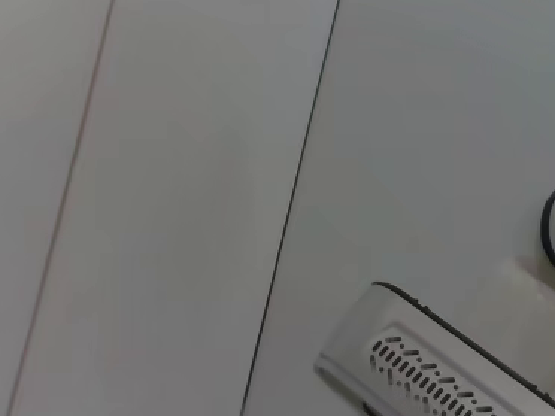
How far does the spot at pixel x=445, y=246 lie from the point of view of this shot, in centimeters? Estimated at 91.9 cm.
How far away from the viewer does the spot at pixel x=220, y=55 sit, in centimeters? I'd say 79.3 cm.
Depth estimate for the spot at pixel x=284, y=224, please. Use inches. Somewhere near 37.4 in.
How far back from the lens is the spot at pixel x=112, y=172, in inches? The depth is 27.0 in.
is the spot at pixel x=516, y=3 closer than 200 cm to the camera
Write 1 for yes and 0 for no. 1
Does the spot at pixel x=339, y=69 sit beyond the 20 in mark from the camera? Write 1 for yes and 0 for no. 1
